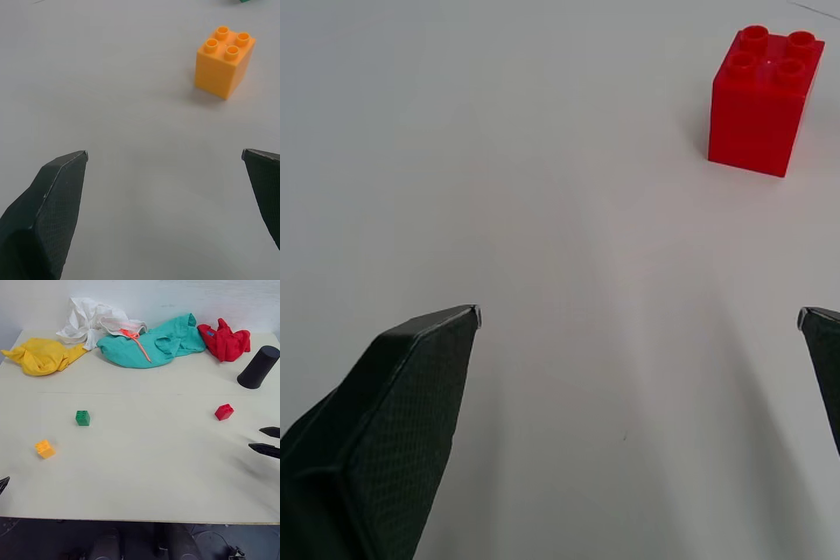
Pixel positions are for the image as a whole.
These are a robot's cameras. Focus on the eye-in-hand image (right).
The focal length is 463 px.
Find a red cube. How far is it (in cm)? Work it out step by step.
Location: (764, 99)
Endpoints: (713, 82), (803, 110)
Span in the image = √((803 − 713)² + (110 − 82)²) = 94 px
Real span ≈ 3.2 cm
Depth = focal length × real span ÷ span in the image = 463 × 3.2 ÷ 94 = 15.8 cm
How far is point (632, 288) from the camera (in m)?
0.157
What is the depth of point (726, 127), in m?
0.170
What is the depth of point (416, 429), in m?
0.070
